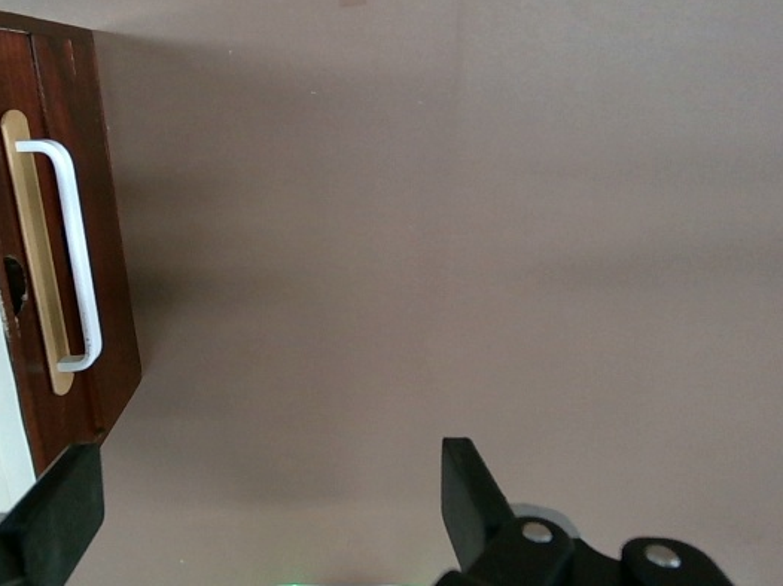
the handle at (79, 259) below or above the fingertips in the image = above
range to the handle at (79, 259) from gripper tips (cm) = 28.5
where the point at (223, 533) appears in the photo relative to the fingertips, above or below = below
